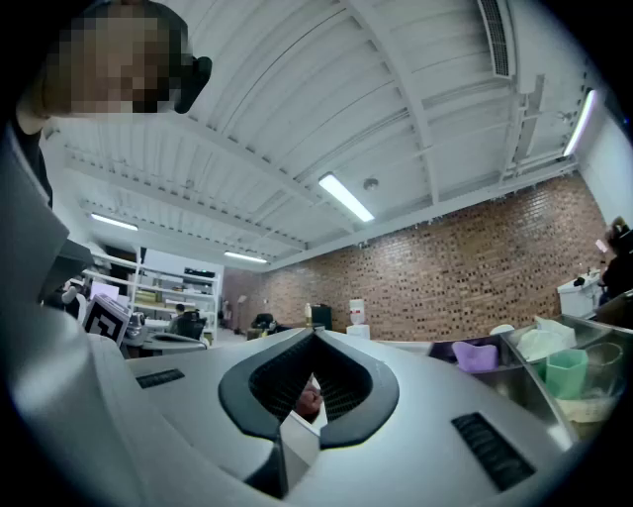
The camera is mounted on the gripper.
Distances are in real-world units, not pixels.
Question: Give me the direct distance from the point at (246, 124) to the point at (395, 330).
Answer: My estimate is 4.33 meters.

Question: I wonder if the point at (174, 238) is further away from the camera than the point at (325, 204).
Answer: Yep

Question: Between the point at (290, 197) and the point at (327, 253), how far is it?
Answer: Around 2.11 meters, point to point.

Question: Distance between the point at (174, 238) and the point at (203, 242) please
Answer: It comes to 1.01 meters.

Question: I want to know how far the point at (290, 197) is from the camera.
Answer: The camera is 2.95 meters from the point at (290, 197).

